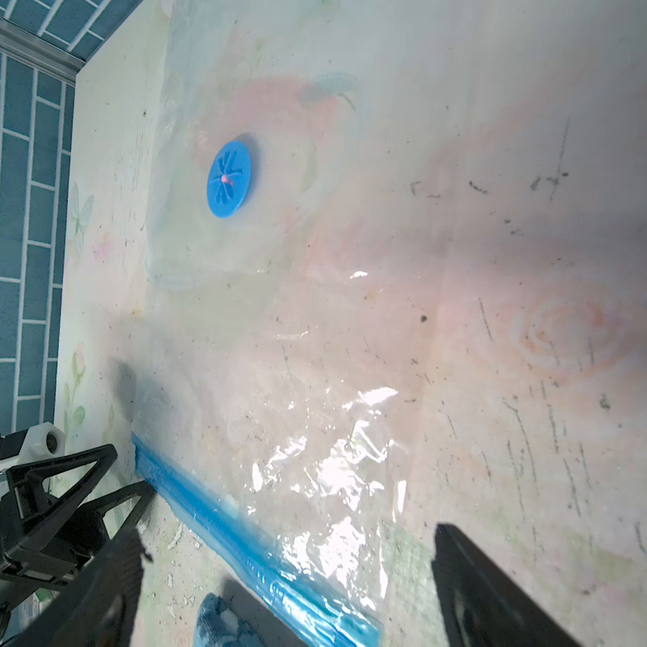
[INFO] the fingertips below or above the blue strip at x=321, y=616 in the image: above
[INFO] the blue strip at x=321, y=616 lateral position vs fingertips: 24 mm to the right
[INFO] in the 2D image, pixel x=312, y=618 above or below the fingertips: below
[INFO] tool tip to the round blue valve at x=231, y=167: 262 mm
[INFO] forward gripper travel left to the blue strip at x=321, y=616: 58 mm
